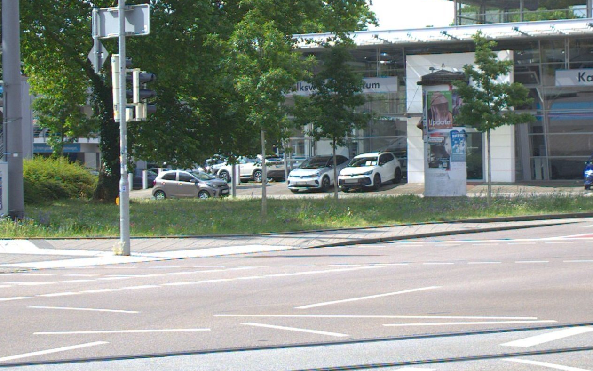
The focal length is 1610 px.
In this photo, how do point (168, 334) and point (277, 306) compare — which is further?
point (277, 306)

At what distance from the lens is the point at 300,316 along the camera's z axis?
15.3 meters

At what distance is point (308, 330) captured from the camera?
14.1 meters

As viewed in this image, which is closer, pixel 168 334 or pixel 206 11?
pixel 168 334

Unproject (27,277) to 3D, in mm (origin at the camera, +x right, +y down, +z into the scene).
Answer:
(-3734, 1268, 22328)

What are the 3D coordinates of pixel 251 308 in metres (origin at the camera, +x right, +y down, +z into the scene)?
(-0.45, 1.22, 16.15)

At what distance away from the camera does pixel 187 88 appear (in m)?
56.1

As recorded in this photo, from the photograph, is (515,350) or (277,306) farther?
(277,306)

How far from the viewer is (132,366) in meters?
11.9

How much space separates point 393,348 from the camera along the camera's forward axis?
42.2ft

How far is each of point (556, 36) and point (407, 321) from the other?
6080cm

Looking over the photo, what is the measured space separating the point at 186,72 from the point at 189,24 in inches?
85.8

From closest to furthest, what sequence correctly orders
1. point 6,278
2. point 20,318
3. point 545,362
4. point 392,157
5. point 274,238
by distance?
1. point 545,362
2. point 20,318
3. point 6,278
4. point 274,238
5. point 392,157

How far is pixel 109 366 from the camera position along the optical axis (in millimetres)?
11911

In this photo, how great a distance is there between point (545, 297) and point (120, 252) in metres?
12.7

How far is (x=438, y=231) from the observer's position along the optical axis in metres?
33.7

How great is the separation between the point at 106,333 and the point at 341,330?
2.06 m

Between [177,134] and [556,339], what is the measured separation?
4200 cm

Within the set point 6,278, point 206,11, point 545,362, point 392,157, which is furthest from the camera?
point 392,157

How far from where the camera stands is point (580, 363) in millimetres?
11749

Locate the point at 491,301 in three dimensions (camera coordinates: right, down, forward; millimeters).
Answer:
(1996, 1177, 16546)

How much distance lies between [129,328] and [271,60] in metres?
24.6

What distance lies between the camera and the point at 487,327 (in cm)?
1424
